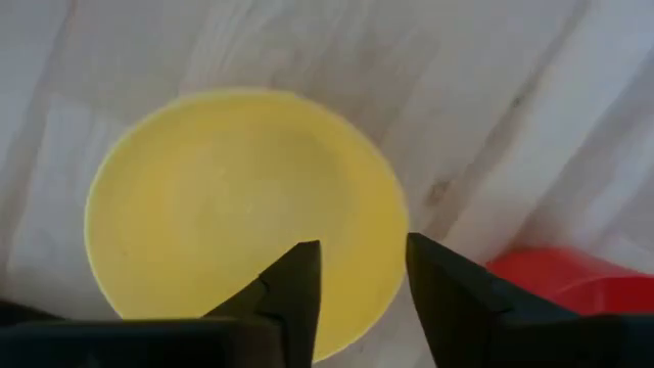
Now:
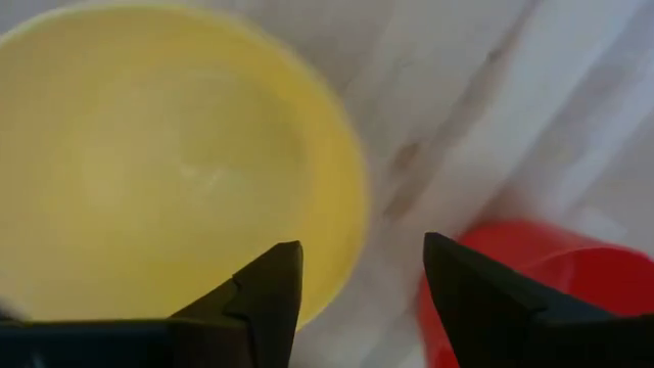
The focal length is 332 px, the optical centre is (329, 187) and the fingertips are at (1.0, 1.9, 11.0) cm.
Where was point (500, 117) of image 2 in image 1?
[525, 153]
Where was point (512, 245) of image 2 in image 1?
[542, 273]
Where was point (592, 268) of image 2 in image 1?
[623, 297]
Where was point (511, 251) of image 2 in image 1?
[541, 278]
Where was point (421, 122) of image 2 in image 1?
[451, 160]
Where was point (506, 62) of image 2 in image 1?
[528, 107]
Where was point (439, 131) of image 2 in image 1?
[468, 168]
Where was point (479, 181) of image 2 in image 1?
[509, 211]
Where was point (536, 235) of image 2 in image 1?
[566, 263]
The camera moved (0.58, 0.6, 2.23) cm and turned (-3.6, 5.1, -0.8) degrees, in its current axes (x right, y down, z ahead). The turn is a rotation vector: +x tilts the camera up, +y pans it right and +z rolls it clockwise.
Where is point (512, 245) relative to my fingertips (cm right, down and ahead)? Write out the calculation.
Same point in image 1: (542, 273)
Lens distortion: small
Without the rotation = (542, 273) rotated by (3.6, -5.1, 0.8) degrees = (499, 250)
Disparity in x = 499 − 512 = -13 px
Pixels from centre = 499 − 329 = 170 px
Depth = (focal length × move right − pixels from centre × move ahead) ÷ disparity = (332 × 0.58 − 170 × 2.23) ÷ (-13) = (192.56 − 379.1) ÷ (-13) = -186.54 ÷ (-13) = 14.3 cm
Right of the camera = (x − centre x) × depth ÷ focal length = (512 − 329) × 14.3 ÷ 332 = 7.9 cm
Down from the camera = (y − centre y) × depth ÷ focal length = (245 − 187) × 14.3 ÷ 332 = 2.5 cm
Offset = (right, down, depth) − fingertips = (7.9, 2.5, 14.3) − (1.0, 1.9, 11.0) = (6.9, 0.6, 3.3) cm
Is that point where the fingertips would close? no
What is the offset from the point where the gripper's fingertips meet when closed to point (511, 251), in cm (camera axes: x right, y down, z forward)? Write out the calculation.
Same point in image 1: (541, 278)
Lens distortion: small
Without the rotation = (541, 278) rotated by (3.6, -5.1, 0.8) degrees = (498, 255)
Disparity in x = 498 − 511 = -13 px
Pixels from centre = 498 − 329 = 169 px
Depth = (focal length × move right − pixels from centre × move ahead) ÷ disparity = (332 × 0.58 − 169 × 2.23) ÷ (-13) = (192.56 − 376.87) ÷ (-13) = -184.31 ÷ (-13) = 14.2 cm
Right of the camera = (x − centre x) × depth ÷ focal length = (511 − 329) × 14.2 ÷ 332 = 7.8 cm
Down from the camera = (y − centre y) × depth ÷ focal length = (251 − 187) × 14.2 ÷ 332 = 2.7 cm
Offset = (right, down, depth) − fingertips = (7.8, 2.7, 14.2) − (1.0, 1.9, 11.0) = (6.8, 0.8, 3.2) cm
Is that point where the fingertips would close? no
